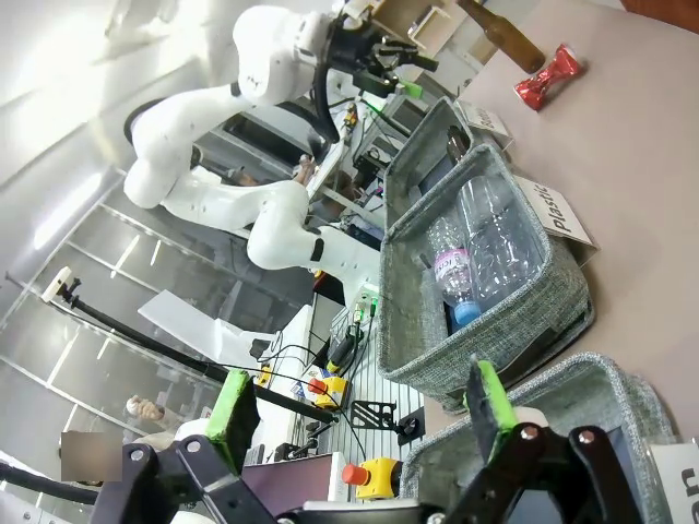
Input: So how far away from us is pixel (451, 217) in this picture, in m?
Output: approximately 0.573m
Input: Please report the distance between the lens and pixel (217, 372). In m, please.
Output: approximately 0.699m
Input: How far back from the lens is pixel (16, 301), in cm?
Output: approximately 264.1cm
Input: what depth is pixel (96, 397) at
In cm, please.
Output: approximately 278.3cm
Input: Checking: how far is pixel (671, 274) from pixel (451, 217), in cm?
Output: approximately 34.2cm
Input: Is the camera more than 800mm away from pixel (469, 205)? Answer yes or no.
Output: no
